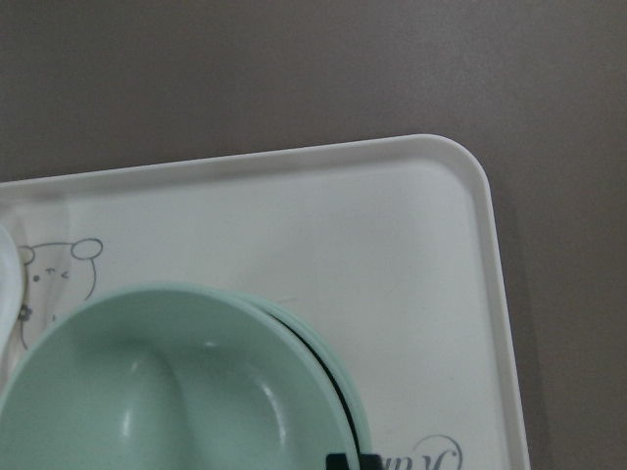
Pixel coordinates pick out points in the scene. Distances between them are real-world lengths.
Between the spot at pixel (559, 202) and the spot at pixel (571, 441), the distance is 0.124 m.
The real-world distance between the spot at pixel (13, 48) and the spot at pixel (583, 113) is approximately 0.344 m.
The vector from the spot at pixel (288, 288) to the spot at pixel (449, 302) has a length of 0.087 m.
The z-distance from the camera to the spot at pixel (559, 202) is 0.245 m.
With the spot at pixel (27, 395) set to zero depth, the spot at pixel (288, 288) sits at 0.069 m.
